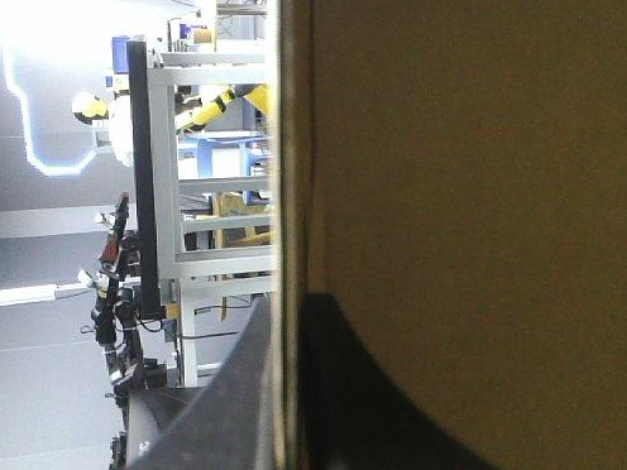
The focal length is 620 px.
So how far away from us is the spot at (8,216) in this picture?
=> Roughly 501.2 centimetres
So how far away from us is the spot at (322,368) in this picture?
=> Roughly 9.1 centimetres
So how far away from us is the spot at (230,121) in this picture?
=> Roughly 368.3 centimetres
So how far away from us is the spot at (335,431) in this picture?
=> Roughly 7.6 centimetres
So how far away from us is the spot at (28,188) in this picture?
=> Roughly 497.6 centimetres
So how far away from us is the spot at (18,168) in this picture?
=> Roughly 488.8 centimetres
